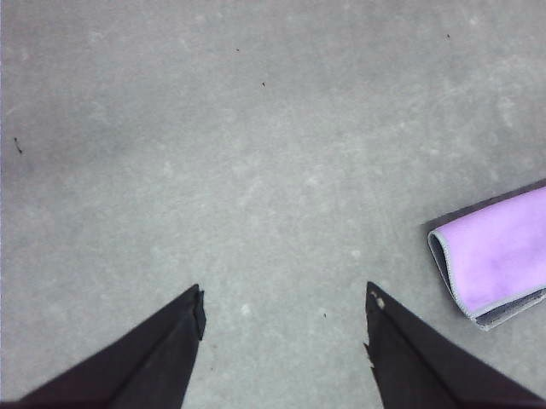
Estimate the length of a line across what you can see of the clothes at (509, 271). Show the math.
Actual span ≈ 12.3 cm
Edge pixels: (483, 207), (525, 309)
Span in the image = √((525 - 483)² + (309 - 207)²) = 110 px
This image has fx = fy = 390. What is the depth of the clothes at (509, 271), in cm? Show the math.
Depth = focal length × actual span / span in the image = 390 × 12.3 / 110 = 43.6 cm
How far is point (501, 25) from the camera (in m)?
0.47
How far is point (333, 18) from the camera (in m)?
0.43
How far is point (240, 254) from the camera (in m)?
0.38
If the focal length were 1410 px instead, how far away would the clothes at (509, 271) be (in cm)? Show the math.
Depth = focal length × actual span / span in the image = 1410 × 12.3 / 110 = 157.7 cm
